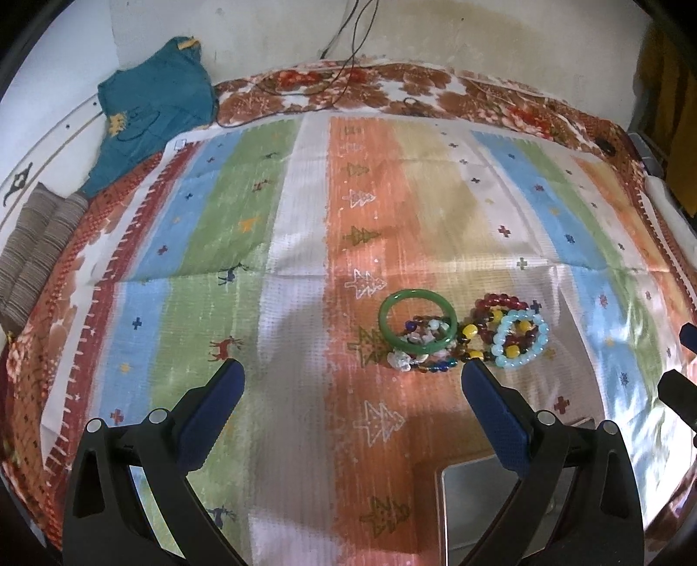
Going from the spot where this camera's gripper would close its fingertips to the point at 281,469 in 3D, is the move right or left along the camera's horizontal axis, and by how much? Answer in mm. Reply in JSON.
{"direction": "left", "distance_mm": 56}

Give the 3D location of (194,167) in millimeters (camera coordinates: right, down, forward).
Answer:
(-304, -228, 409)

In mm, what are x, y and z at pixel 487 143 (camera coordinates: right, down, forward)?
(287, -308, 461)

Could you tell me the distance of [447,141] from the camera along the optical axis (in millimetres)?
444

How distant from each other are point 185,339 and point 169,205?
10.32 inches

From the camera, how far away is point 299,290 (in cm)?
26.3

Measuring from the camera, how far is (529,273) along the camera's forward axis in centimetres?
27.2

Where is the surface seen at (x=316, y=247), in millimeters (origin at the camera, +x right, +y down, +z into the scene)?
(-41, -43, 293)

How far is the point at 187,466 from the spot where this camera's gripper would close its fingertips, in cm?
9.2

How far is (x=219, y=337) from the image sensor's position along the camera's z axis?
0.765ft

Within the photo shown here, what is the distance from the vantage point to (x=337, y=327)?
0.801 feet

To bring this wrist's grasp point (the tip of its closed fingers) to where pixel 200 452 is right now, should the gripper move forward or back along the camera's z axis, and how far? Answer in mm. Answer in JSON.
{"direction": "back", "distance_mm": 66}

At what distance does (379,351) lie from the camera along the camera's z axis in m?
0.234

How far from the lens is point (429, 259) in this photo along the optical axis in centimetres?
28.6

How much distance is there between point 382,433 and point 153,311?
0.276 meters

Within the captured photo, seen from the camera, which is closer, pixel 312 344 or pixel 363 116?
pixel 312 344

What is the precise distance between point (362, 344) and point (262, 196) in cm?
24.7

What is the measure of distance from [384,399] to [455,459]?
84 millimetres

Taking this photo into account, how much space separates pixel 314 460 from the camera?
174 mm

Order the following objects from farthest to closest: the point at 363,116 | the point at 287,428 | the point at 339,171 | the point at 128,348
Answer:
the point at 363,116 → the point at 339,171 → the point at 128,348 → the point at 287,428

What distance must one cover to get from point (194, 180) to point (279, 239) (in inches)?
9.77

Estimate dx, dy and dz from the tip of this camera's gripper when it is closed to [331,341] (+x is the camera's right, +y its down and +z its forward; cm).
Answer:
(-1.9, 1.4, 10.5)

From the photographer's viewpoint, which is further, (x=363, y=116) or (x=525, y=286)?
(x=363, y=116)

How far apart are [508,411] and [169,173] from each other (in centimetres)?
60.4

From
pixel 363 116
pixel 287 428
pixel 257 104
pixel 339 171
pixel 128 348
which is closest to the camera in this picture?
pixel 287 428

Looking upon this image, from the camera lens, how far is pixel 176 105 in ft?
1.520

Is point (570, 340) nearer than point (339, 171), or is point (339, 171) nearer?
point (570, 340)
